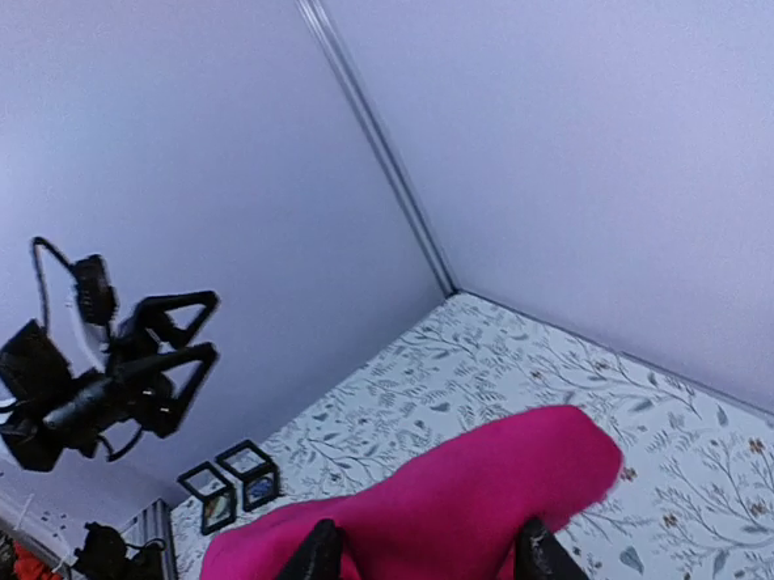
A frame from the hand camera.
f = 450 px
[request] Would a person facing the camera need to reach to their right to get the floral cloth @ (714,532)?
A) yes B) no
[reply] B) no
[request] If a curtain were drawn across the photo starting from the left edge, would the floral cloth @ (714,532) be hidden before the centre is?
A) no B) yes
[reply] A) no
